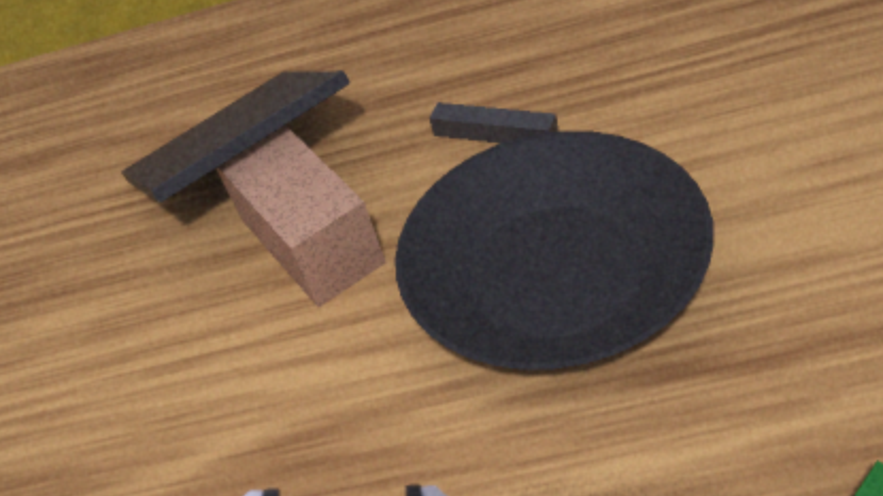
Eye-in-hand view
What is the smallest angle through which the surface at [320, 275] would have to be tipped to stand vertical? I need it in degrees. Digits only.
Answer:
0
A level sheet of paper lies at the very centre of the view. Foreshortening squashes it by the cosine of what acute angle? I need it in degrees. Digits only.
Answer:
44
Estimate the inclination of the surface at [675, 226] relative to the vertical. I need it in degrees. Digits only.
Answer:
51
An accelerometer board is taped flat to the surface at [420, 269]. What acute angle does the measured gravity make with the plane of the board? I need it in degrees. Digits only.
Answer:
51
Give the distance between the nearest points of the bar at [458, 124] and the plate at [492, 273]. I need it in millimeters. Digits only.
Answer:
18
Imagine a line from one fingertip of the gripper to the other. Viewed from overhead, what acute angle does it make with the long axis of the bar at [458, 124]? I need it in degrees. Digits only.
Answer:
26
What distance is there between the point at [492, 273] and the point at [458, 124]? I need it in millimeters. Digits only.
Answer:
101
